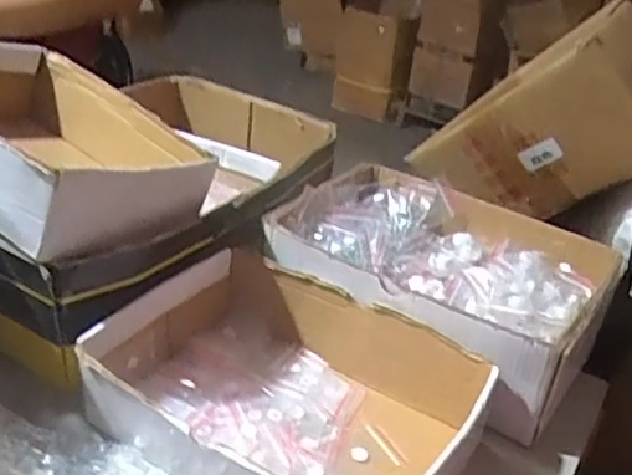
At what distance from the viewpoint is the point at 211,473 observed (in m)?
0.46

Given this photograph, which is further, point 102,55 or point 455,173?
point 102,55

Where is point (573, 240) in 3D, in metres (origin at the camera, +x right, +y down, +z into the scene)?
(0.214, 0.003, 0.600)

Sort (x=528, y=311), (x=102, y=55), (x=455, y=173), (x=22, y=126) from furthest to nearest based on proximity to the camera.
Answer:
(x=102, y=55) → (x=455, y=173) → (x=22, y=126) → (x=528, y=311)

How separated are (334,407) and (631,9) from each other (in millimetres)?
454

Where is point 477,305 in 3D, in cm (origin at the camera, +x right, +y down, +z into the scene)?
(12.9, 5.4, 57.6)

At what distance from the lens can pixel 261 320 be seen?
1.906ft

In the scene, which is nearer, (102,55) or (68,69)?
(68,69)

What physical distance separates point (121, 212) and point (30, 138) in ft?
0.54

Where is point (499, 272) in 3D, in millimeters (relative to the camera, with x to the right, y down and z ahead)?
(149, 29, 585)

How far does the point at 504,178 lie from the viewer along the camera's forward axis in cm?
70.2

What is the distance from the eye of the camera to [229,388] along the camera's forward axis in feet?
1.73

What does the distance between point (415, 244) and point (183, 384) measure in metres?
0.24

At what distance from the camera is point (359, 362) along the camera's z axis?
55.5 cm

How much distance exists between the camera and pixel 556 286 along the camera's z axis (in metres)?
0.59

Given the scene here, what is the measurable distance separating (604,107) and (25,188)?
0.48 metres

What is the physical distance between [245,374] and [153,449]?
3.68 inches

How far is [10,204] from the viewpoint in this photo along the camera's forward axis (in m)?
0.47

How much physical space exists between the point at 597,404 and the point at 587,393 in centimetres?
1.4

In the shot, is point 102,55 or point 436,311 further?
point 102,55

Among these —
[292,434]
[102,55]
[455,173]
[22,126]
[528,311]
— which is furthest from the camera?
[102,55]

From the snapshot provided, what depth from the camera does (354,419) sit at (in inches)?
20.57

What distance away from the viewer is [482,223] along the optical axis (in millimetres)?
652
